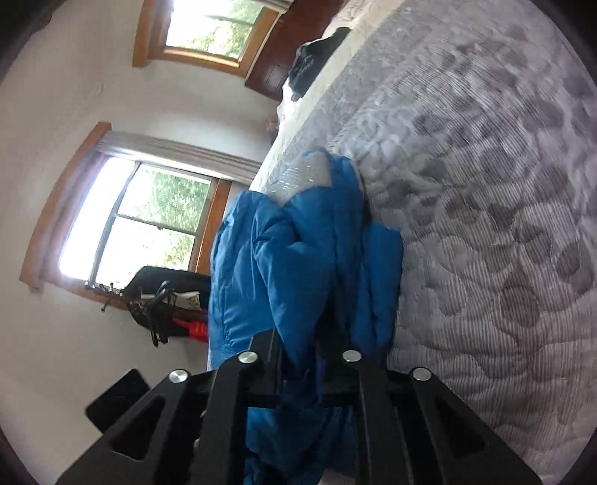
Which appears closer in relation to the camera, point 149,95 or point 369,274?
point 369,274

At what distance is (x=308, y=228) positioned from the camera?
0.146 meters

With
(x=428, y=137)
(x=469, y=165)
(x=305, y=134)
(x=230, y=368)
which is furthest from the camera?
(x=305, y=134)

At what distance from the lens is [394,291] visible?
141mm

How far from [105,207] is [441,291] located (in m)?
2.633

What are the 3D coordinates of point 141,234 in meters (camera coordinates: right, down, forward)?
(-1.511, -0.199, 1.832)

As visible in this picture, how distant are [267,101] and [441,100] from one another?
10.162 feet

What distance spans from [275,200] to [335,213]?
0.065 m

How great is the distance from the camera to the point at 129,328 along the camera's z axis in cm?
141.8

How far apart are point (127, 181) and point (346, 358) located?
273.4cm

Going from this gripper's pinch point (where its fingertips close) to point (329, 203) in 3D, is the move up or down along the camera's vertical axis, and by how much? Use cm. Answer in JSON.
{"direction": "up", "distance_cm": 7.1}

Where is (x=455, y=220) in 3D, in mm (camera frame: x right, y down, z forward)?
(93, -20, 111)

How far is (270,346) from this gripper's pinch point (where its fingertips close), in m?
0.038

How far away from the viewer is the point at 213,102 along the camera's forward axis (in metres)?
2.535

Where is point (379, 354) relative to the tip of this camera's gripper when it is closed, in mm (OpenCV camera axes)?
(52, 28, 4)

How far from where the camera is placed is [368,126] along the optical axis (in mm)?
211

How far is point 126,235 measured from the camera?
1746 millimetres

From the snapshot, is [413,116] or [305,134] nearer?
[413,116]

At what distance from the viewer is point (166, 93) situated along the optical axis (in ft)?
6.999

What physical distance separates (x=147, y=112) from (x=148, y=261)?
6.298 ft

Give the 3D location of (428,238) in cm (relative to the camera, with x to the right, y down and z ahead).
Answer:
(8.3, -1.1, 12.9)

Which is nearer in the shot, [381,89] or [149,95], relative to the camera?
[381,89]

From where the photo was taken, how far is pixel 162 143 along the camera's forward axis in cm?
193.6

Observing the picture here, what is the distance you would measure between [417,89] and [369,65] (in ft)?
0.443

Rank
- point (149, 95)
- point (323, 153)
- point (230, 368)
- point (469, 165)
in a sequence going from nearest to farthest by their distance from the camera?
point (230, 368) < point (469, 165) < point (323, 153) < point (149, 95)

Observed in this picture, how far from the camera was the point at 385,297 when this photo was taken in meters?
0.138

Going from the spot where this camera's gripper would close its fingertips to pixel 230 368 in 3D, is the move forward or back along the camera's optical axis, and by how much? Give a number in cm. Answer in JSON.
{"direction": "back", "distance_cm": 5.6}
